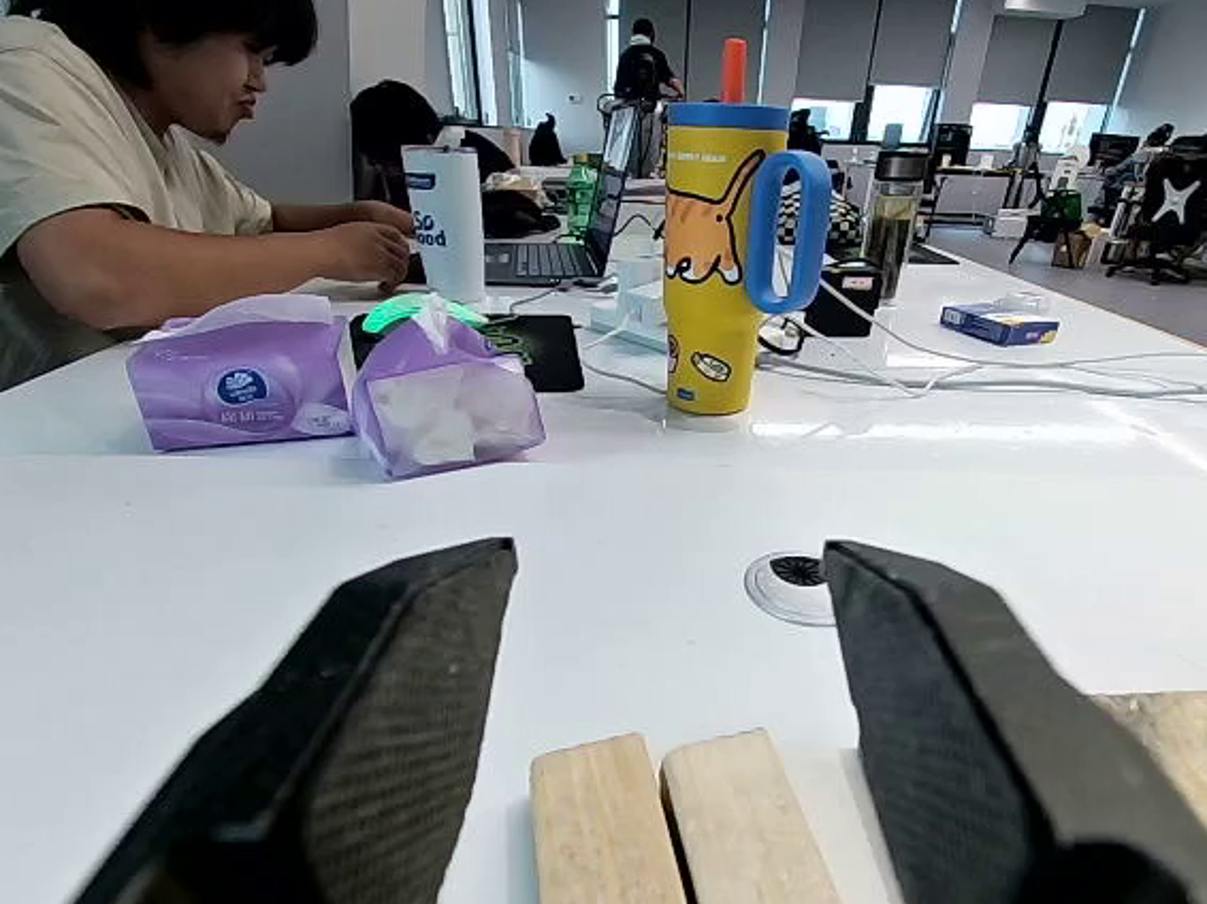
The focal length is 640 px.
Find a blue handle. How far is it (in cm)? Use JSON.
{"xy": [815, 184], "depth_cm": 39.9}
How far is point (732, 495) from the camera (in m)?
0.39
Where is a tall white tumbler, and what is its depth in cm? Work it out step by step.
Position in the image: (442, 173)
Endpoints: (417, 225), (481, 220)
Apparent span = √((481 − 417)² + (225 − 220)²) = 64 px
Real span ≈ 7.5 cm
Depth = focal length × real span ÷ apparent span = 640 × 7.5 ÷ 64 = 75.0 cm
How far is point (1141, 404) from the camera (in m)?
0.57
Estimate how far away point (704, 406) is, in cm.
50.9
